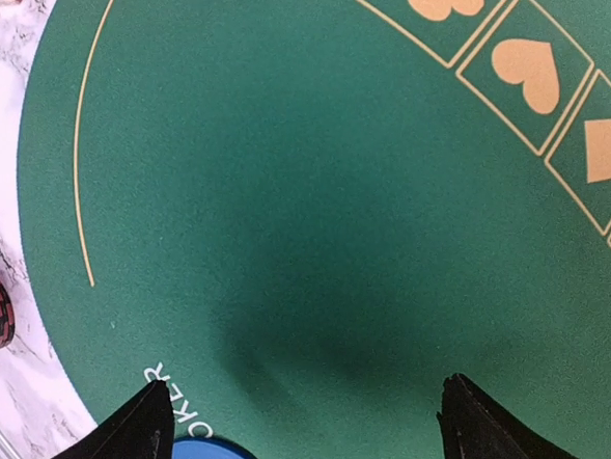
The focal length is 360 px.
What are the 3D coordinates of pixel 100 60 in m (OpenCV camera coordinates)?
(-0.082, -0.066, 0.115)

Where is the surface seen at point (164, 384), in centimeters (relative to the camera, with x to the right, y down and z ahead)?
(-4.1, 4.5, 9.1)

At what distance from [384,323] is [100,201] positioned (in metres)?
0.111

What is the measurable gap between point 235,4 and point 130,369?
0.144 metres

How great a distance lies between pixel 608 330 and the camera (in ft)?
0.362

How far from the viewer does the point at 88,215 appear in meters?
0.119

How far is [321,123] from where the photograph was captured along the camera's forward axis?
4.41 inches

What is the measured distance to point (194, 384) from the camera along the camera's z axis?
121mm

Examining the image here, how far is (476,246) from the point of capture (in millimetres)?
112

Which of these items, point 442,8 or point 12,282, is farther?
point 12,282

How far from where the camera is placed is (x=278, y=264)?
0.116 metres

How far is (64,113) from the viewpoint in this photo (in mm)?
117

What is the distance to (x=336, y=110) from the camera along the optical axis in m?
0.111

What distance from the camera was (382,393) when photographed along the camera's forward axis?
0.384 feet

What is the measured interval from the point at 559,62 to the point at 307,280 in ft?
0.421

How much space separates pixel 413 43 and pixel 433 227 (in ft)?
0.209

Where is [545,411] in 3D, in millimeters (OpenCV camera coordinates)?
(101, 78, 114)

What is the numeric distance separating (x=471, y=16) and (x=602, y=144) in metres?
0.073

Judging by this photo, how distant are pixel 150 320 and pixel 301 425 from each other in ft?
0.222

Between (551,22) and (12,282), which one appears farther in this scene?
(12,282)
